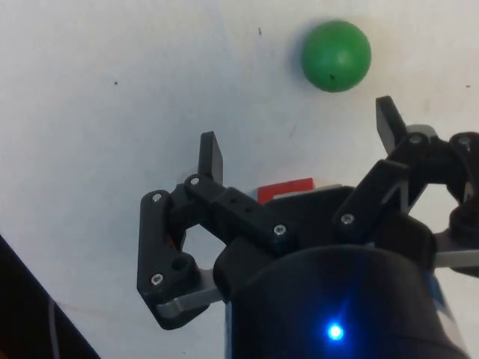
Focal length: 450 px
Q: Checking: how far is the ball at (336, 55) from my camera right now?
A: 272 mm
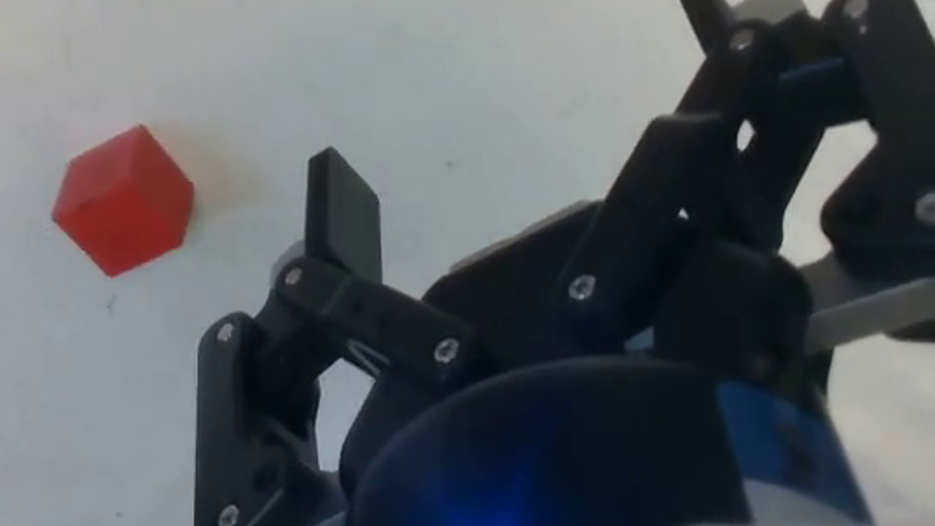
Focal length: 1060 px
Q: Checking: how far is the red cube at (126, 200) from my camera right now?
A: 536 mm
